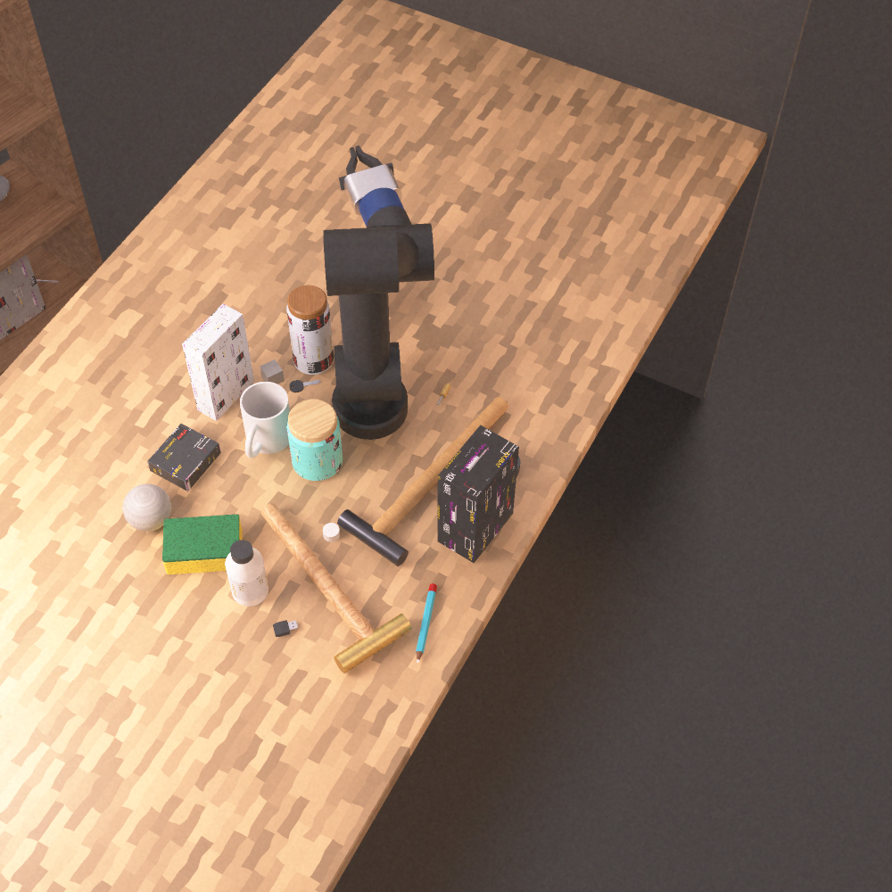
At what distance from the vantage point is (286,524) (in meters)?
1.97

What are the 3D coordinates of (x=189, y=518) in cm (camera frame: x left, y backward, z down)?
(36.2, -195.2, 10.3)

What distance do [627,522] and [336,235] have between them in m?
1.33

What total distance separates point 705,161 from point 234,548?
3.737ft

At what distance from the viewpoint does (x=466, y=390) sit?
2138mm

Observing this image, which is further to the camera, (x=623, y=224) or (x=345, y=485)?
(x=623, y=224)

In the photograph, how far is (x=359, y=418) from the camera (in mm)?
2062

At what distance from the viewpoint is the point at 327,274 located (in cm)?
178.0

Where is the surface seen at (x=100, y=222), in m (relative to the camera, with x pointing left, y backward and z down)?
(0.853, -3.412, -0.551)

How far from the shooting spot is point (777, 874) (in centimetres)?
250.1

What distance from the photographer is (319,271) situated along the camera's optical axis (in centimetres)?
227.6

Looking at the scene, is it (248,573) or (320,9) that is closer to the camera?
(248,573)

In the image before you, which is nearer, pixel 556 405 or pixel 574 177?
pixel 556 405

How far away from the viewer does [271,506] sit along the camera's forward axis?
198.4 cm

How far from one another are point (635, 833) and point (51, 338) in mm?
1361

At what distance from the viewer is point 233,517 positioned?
76.90 inches

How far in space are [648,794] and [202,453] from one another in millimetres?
1121
